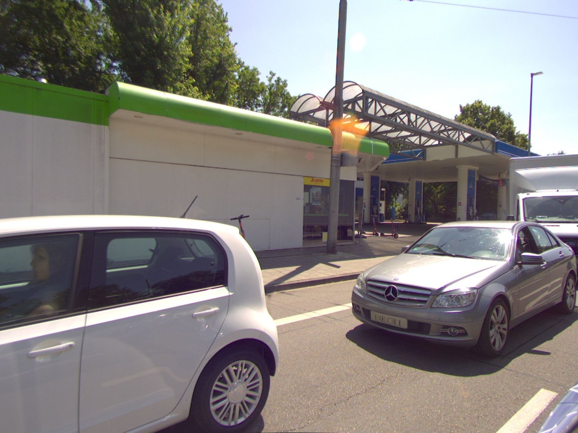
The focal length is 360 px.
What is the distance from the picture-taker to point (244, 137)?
10.7m

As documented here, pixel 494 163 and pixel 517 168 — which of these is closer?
pixel 517 168

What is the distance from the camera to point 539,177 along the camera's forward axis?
404 inches

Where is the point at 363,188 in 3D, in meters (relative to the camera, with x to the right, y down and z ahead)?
(6.97, -2.51, 33.22)

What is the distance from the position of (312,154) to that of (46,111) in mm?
7673

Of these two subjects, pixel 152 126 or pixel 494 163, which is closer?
pixel 152 126

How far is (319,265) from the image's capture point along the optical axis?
9647 millimetres

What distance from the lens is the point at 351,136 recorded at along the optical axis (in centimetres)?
1203

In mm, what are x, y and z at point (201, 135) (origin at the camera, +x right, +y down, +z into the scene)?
(-2411, -2161, 9903)

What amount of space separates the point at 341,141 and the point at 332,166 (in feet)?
2.74

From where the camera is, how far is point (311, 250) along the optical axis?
39.4 ft

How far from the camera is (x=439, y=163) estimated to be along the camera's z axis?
1040 inches

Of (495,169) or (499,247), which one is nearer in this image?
(499,247)

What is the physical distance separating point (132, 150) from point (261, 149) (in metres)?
3.80

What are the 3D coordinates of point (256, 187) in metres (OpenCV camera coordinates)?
(-1.01, -0.88, 11.11)

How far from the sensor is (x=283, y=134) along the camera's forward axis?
10194 millimetres

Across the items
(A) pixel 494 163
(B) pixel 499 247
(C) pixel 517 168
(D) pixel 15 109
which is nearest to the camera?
(B) pixel 499 247

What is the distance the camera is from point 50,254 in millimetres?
2136

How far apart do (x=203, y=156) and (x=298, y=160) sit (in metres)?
3.41

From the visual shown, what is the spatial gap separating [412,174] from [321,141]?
86.6 ft

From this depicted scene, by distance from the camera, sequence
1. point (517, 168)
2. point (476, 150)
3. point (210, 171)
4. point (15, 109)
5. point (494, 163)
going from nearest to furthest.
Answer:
point (15, 109) < point (210, 171) < point (517, 168) < point (476, 150) < point (494, 163)

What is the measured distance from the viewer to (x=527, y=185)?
34.2ft

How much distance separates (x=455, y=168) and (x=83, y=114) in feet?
91.8
